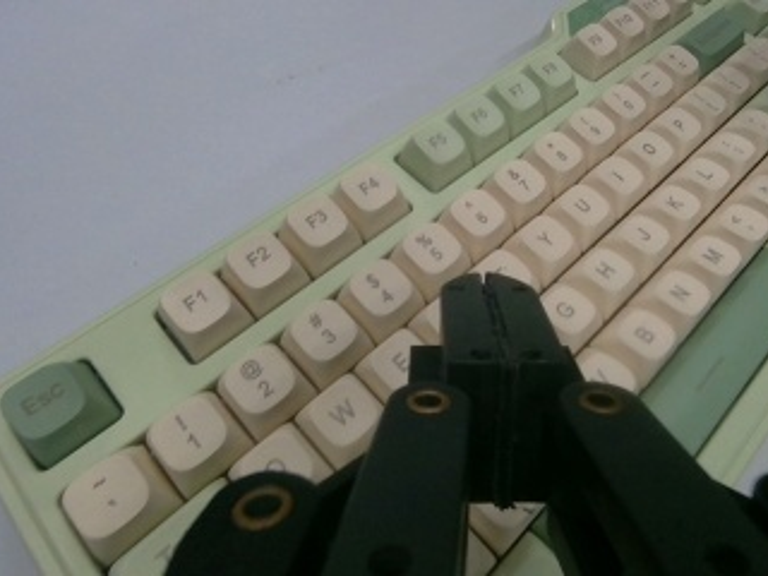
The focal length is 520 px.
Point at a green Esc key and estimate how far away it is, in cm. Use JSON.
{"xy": [54, 406], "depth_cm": 11.4}
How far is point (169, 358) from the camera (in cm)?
13.1
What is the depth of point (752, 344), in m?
0.14
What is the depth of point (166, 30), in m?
0.26
